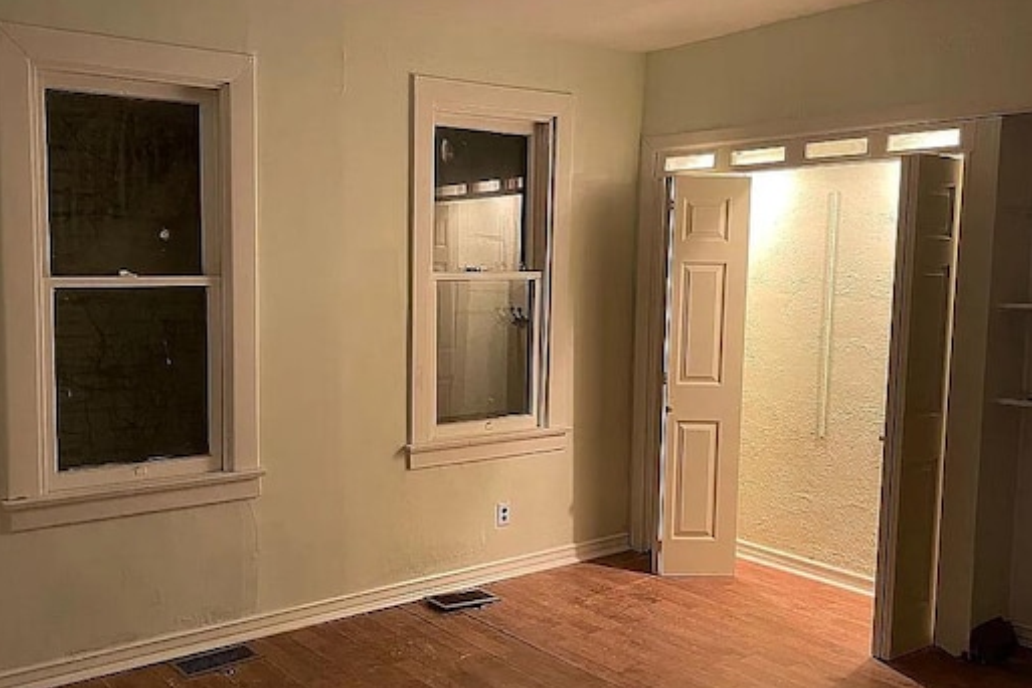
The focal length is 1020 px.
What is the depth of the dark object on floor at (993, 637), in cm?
398.1
